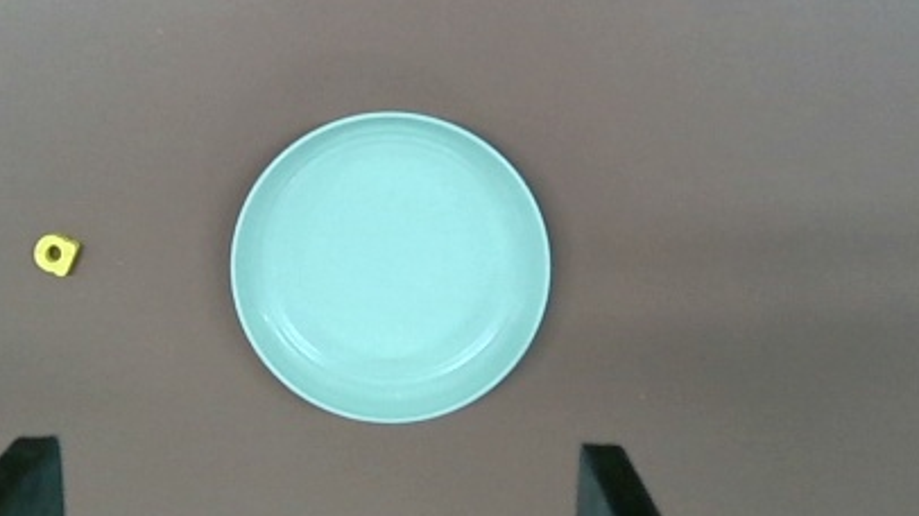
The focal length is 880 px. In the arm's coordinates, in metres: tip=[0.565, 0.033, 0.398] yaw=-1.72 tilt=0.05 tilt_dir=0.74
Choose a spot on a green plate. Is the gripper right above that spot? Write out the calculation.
Green plate: pixel (392, 268)
Going straight down, the gripper lands at: (385, 183)
Gap right in the picture ≈ 0.003 m
Gap up in the picture ≈ -0.056 m
Picture right, in the arm's axes = (cos(yaw), sin(yaw)) = (cos(-1.72), sin(-1.72)) = (-0.149, -0.989)
Picture up, in the arm's axes = (-sin(yaw), cos(yaw)) = (0.989, -0.149)
Move = gap right * picture right + gap up * picture up = 0.003 * (-0.149, -0.989) + (-0.056) * (0.989, -0.149) = (-0.056, 0.005) m
Target = tip + move = (0.565, 0.033) + (-0.056, 0.005) = (0.509, 0.038) m
Distance to move = sqrt((-0.056)^2 + 0.005^2) = 0.056 m
Lined up (within 0.02 m)? 0.056 >= 0.02, so no
